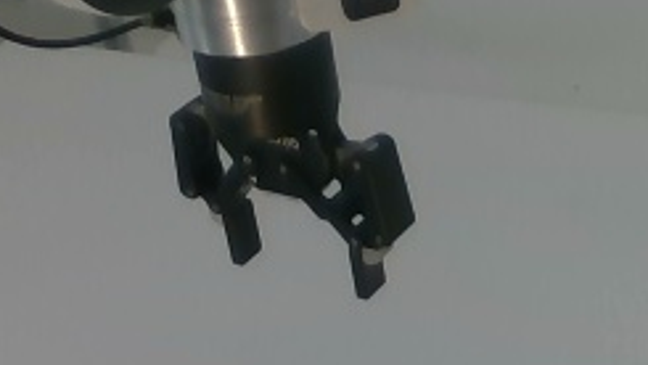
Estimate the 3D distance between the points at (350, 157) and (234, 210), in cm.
12.0
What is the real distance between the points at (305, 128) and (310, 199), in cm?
4.7
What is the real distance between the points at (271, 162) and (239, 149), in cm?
2.2
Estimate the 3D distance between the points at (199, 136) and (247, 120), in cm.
8.2
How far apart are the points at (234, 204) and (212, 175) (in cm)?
2.2
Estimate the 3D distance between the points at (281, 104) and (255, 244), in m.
0.15
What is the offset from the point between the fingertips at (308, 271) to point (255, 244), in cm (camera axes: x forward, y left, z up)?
2.1, 3.5, 1.5
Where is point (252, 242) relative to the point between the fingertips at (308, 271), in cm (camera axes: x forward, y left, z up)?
1.8, 3.6, 1.7
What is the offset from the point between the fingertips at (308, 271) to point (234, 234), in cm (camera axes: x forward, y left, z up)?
0.1, 4.4, 2.2
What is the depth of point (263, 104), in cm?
85.5
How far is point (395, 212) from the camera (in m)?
0.91
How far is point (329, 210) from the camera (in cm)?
89.5
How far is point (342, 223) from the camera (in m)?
0.90
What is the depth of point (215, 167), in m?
0.96
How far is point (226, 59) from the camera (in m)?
0.86
